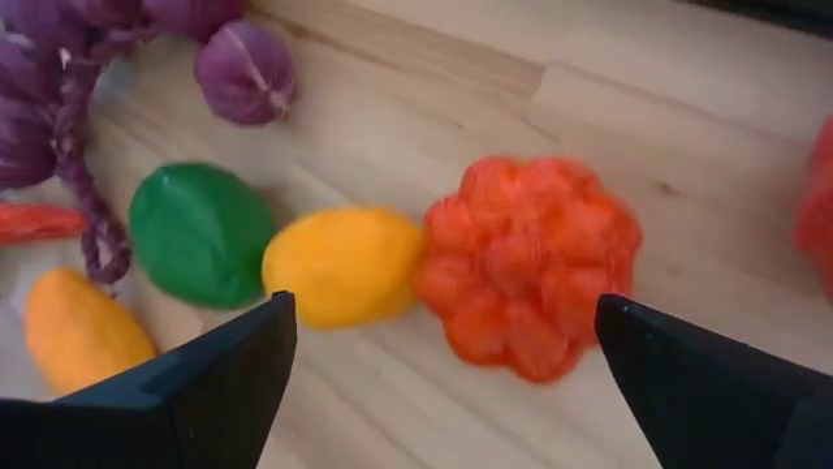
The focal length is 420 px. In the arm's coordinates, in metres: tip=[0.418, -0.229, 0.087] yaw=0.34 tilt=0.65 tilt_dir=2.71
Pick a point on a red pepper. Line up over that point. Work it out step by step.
Red pepper: at (30, 222)
Going straight down, the gripper lands at: (488, 303)
Offset right in the image ≈ -0.368 m
Offset up in the image ≈ 0.048 m
Image right, in the arm's axes = (cos(yaw), sin(yaw)) = (cos(0.34), sin(0.34)) = (0.943, 0.333)
Image up, in the arm's axes = (-sin(yaw), cos(yaw)) = (-0.333, 0.943)
Move = offset right * image right + offset up * image up = -0.368 * (0.943, 0.333) + 0.048 * (-0.333, 0.943) = (-0.363, -0.077) m
Goal = tip + move = (0.418, -0.229) + (-0.363, -0.077) = (0.055, -0.306) m
Distance to move = sqrt((-0.363)^2 + (-0.077)^2) = 0.371 m
Lined up before the move (within 0.02 m)? 0.371 >= 0.02, so no
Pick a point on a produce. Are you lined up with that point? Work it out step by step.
Produce: at (342, 258)
Going straight down, the gripper lands at: (488, 303)
Offset right in the image ≈ -0.060 m
Offset up in the image ≈ 0.015 m
Image right, in the arm's axes = (cos(yaw), sin(yaw)) = (cos(0.34), sin(0.34)) = (0.943, 0.333)
Image up, in the arm's axes = (-sin(yaw), cos(yaw)) = (-0.333, 0.943)
Move = offset right * image right + offset up * image up = -0.060 * (0.943, 0.333) + 0.015 * (-0.333, 0.943) = (-0.062, -0.006) m
Goal = tip + move = (0.418, -0.229) + (-0.062, -0.006) = (0.356, -0.235) m
Distance to move = sqrt((-0.062)^2 + (-0.006)^2) = 0.062 m
Lined up (within 0.02 m)? 0.062 >= 0.02, so no
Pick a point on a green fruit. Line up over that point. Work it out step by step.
Green fruit: at (201, 216)
Going straight down, the gripper lands at: (488, 303)
Offset right in the image ≈ -0.136 m
Offset up in the image ≈ 0.035 m
Image right, in the arm's axes = (cos(yaw), sin(yaw)) = (cos(0.34), sin(0.34)) = (0.943, 0.333)
Image up, in the arm's axes = (-sin(yaw), cos(yaw)) = (-0.333, 0.943)
Move = offset right * image right + offset up * image up = -0.136 * (0.943, 0.333) + 0.035 * (-0.333, 0.943) = (-0.140, -0.012) m
Goal = tip + move = (0.418, -0.229) + (-0.140, -0.012) = (0.278, -0.241) m
Distance to move = sqrt((-0.140)^2 + (-0.012)^2) = 0.141 m
Lined up before the move (within 0.02 m)? 0.141 >= 0.02, so no
